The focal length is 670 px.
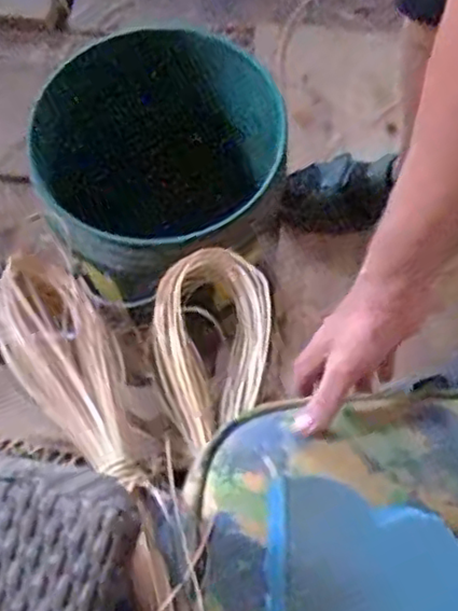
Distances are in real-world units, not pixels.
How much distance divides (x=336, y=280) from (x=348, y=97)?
0.372 m

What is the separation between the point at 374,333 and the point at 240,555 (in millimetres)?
190

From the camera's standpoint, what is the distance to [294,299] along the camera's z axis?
99.4cm

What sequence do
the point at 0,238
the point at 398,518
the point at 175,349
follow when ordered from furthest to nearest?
the point at 0,238, the point at 175,349, the point at 398,518

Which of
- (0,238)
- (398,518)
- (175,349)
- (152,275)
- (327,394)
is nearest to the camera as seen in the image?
(398,518)

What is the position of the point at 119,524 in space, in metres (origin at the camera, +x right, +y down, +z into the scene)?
(-0.059, 0.118, 0.347)

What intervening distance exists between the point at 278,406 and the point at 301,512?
112mm

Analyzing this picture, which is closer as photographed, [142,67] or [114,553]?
[114,553]

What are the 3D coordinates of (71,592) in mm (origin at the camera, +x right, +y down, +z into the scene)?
(-83, 152, 339)

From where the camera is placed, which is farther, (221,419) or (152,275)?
(152,275)

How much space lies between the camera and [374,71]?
1.210m

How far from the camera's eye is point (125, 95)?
79.1cm

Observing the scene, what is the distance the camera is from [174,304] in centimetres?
62.8

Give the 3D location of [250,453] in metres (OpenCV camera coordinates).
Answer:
(0.016, 0.116, 0.518)

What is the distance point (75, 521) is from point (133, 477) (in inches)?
8.08

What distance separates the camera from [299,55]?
120.1cm

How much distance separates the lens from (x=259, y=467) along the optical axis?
1.671 ft

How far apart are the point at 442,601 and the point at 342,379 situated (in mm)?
168

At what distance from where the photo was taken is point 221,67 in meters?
0.802

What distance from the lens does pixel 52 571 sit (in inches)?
13.29

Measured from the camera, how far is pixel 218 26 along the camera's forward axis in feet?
3.908

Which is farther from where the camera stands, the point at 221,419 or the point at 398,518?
the point at 221,419

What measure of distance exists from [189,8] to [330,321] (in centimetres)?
86.1
